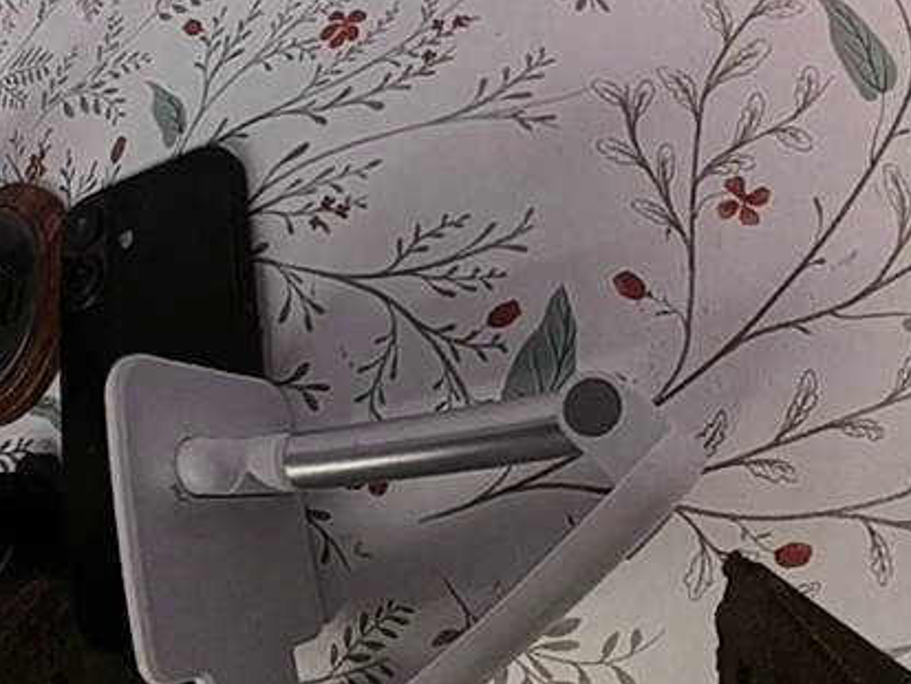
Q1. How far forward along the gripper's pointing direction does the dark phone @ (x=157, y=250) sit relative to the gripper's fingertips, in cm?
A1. The dark phone @ (x=157, y=250): 13.2 cm.

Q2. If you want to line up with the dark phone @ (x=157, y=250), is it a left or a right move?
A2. Should be left.

